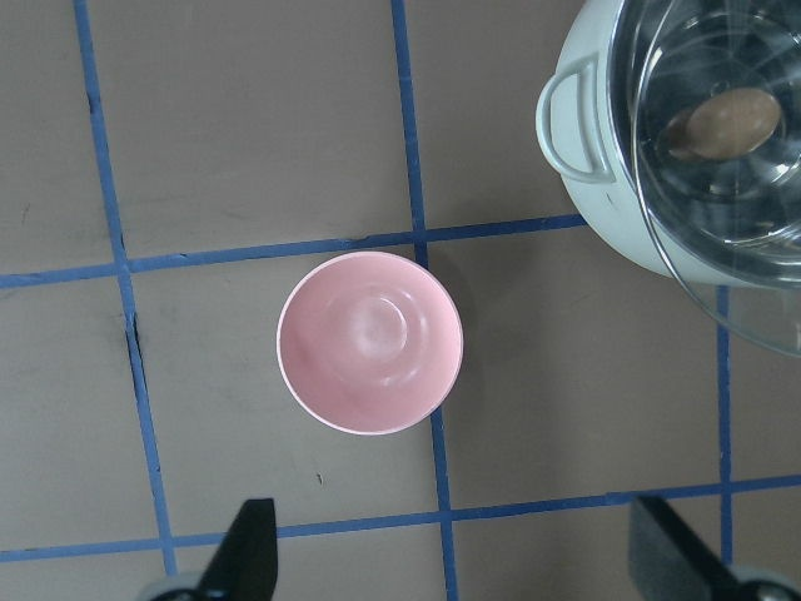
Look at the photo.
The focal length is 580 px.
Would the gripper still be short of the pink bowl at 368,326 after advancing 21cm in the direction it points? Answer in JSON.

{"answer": true}

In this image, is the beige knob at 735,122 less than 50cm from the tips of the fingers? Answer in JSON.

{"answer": true}

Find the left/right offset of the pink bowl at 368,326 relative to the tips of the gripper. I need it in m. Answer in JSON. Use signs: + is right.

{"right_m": -0.041}

